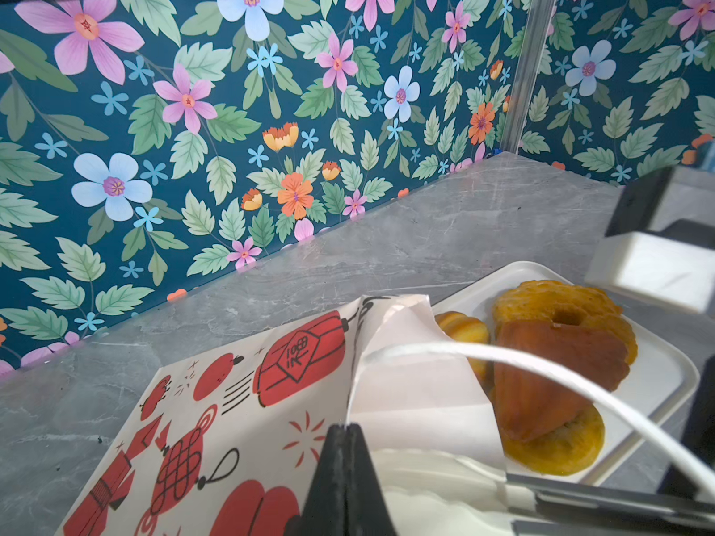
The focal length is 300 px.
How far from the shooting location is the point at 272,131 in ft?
1.564

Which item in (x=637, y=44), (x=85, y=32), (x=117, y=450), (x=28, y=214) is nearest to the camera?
(x=117, y=450)

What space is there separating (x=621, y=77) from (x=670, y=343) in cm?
49.6

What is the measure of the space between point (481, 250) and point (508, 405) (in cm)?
29.3

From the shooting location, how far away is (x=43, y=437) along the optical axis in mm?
332

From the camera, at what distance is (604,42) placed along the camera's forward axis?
58.9 cm

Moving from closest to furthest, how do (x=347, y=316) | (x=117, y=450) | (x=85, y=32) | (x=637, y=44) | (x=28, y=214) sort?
(x=347, y=316), (x=117, y=450), (x=85, y=32), (x=28, y=214), (x=637, y=44)

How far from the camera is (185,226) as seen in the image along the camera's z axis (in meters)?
0.469

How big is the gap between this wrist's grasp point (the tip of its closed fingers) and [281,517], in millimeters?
32

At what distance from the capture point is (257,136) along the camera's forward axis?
468 millimetres

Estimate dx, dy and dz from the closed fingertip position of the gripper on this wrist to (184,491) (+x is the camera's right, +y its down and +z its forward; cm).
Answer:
(-7.3, 4.2, 3.7)

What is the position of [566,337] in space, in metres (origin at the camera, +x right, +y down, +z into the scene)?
(0.191, 0.060, 0.280)

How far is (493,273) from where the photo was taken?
44.6cm

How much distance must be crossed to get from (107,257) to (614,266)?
0.562m

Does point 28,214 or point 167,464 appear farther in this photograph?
point 28,214

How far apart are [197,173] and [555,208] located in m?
0.627

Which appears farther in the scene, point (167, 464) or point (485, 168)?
point (485, 168)

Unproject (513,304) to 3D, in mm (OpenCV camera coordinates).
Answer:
(187, 42, 367)

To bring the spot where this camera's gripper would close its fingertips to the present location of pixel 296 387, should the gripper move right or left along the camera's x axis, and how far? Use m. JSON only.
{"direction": "left", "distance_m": 0.024}

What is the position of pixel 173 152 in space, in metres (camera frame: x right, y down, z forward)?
(-0.262, -0.153, 0.417)

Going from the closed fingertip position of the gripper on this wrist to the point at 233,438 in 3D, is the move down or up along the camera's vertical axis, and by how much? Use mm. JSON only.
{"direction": "down", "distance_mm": 22}

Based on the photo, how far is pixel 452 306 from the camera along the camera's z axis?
16.45 inches

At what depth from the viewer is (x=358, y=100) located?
1.749ft

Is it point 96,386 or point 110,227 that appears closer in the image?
point 96,386

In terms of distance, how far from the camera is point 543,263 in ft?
1.551

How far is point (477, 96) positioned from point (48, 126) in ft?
2.438

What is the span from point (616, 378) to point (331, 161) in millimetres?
486
